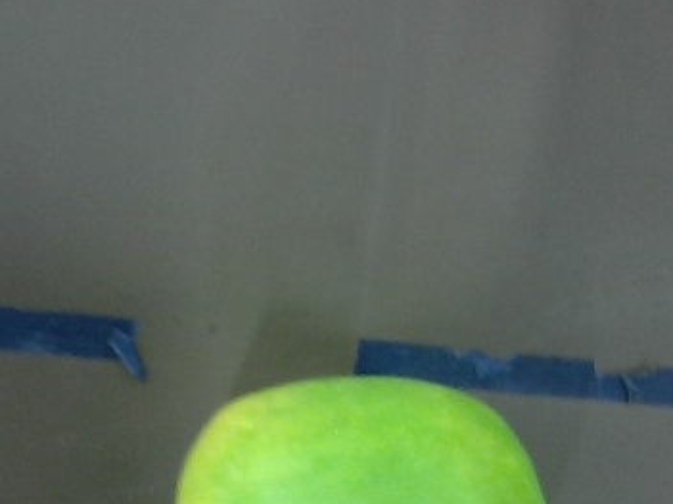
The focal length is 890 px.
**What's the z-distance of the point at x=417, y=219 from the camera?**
205mm

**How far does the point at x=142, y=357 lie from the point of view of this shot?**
203mm

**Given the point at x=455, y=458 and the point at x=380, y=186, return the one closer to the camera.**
the point at x=455, y=458

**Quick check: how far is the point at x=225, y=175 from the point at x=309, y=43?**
34mm

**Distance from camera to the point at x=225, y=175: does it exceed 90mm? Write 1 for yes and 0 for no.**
1

